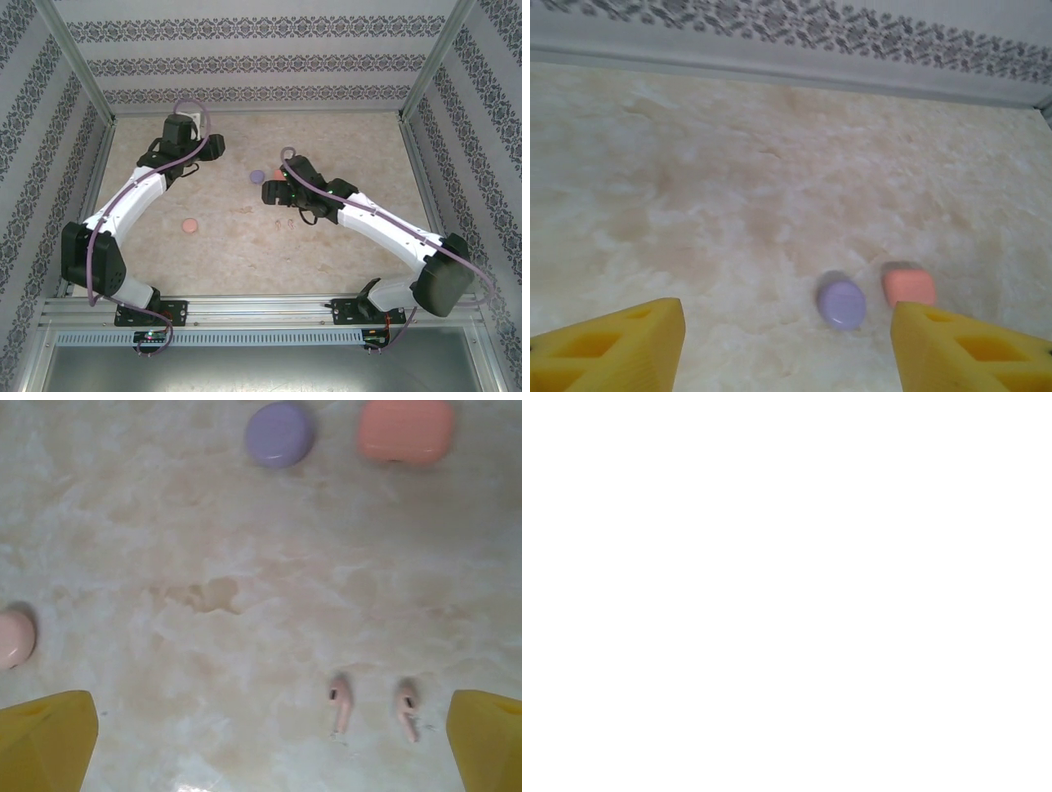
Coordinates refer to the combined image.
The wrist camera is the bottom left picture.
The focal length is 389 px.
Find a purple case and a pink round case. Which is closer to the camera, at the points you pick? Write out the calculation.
Purple case: pixel (280, 433), depth ≈ 27.6 cm
Pink round case: pixel (8, 638), depth ≈ 31.8 cm
Compare the depths: 27.6 < 31.8
Answer: purple case
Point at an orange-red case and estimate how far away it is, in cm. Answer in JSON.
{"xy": [405, 428], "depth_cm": 24.9}
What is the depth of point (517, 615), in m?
0.229
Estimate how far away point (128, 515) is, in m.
0.326
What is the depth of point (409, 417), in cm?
24.9
